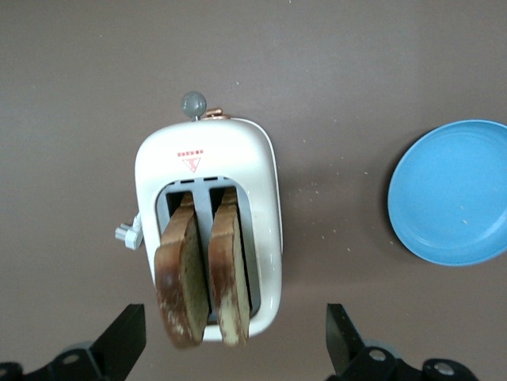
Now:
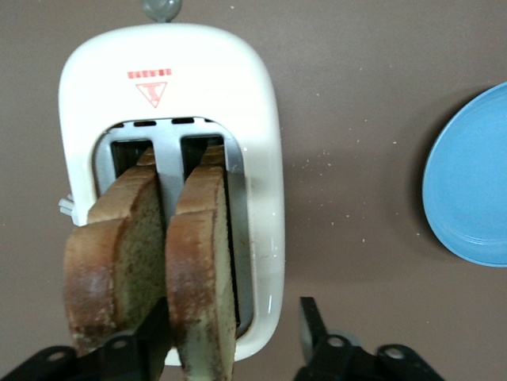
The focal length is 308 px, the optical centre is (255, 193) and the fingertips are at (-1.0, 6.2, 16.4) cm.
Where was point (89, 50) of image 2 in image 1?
[153, 141]
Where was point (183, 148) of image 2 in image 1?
[211, 195]
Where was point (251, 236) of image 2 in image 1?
[256, 248]
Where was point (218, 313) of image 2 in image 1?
[237, 293]
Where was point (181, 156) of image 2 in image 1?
[210, 200]
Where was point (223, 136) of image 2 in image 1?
[236, 187]
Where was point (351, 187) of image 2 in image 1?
[335, 208]
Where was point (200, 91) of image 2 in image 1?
[221, 161]
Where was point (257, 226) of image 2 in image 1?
[259, 242]
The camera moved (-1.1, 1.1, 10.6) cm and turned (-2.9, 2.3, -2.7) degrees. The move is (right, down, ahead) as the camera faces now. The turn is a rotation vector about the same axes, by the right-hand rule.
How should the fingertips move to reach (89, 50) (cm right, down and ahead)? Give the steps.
Same point in image 1: (153, 141)
Lens distortion: small
Without the rotation = (153, 141) rotated by (2.9, -2.3, 2.7) degrees = (141, 119)
Shift in y = 119 - 50 = 69 px
Pixels from centre = 119 - 193 = -74 px
Depth = (focal length * move down - pixels from centre * move ahead) / shift = (308 * 1.1 - (-74) * 10.6) / 69 = (338.8 - (-784.4)) / 69 = 1123.2 / 69 = 16.3 cm
Right of the camera ~ -9.0 cm
Down from the camera ~ -7.6 cm
From the fingertips = (right, down, depth) - fingertips = (-9.0, -7.6, 16.3) - (-1.0, 6.2, 16.4) = (-8.0, -13.8, -0.1) cm
Between the fingers? no
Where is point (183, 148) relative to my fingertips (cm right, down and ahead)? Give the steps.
Same point in image 1: (211, 195)
Lens distortion: small
Without the rotation = (211, 195) rotated by (2.9, -2.3, 2.7) degrees = (199, 177)
Shift in y = 177 - 148 = 29 px
Pixels from centre = 177 - 193 = -16 px
Depth = (focal length * move down - pixels from centre * move ahead) / shift = (308 * 1.1 - (-16) * 10.6) / 29 = (338.8 - (-169.6)) / 29 = 508.4 / 29 = 17.5 cm
Right of the camera = (x - centre x) * depth / focal length = (183 - 255) * 17.5 / 308 = -4.1 cm
Down from the camera = (y - centre y) * depth / focal length = (148 - 193) * 17.5 / 308 = -2.6 cm
From the fingertips = (right, down, depth) - fingertips = (-4.1, -2.6, 17.5) - (-1.0, 6.2, 16.4) = (-3.1, -8.8, 1.1) cm
Between the fingers? no
